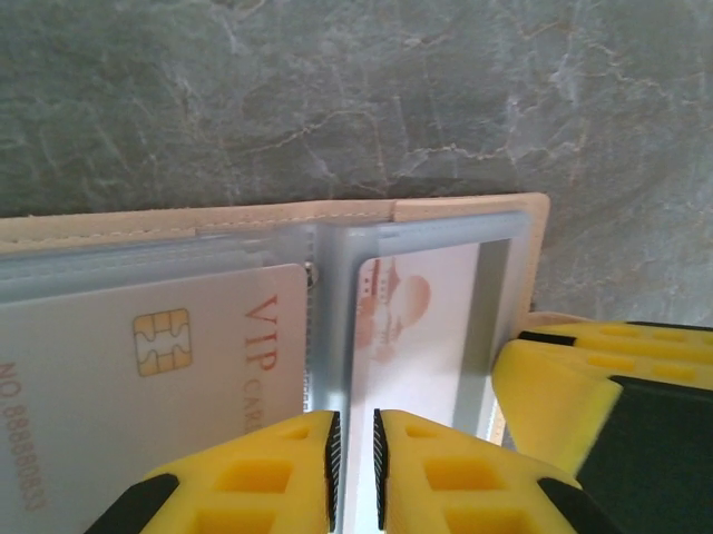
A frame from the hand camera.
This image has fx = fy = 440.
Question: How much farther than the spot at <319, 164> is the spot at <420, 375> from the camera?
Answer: The spot at <420, 375> sits 0.8 inches further back.

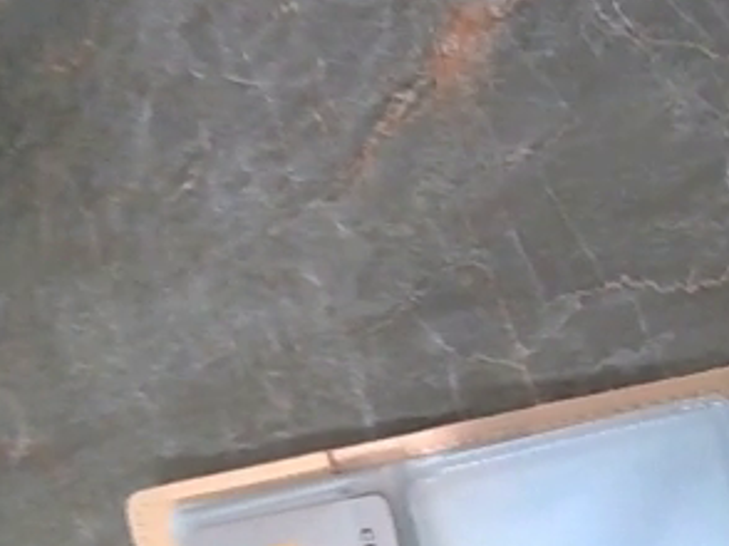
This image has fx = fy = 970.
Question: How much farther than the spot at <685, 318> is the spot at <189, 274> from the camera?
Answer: The spot at <189, 274> sits 2.9 inches further back.

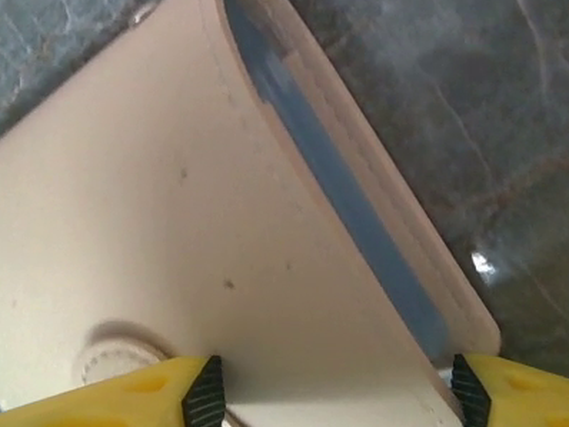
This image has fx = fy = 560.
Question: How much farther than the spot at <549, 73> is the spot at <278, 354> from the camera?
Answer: The spot at <278, 354> sits 0.8 inches further back.

